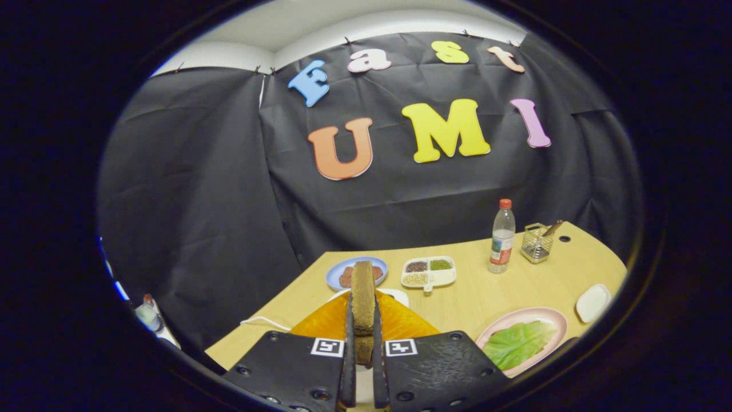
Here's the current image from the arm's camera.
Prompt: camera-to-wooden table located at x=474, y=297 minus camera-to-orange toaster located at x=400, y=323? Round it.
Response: 26 cm.

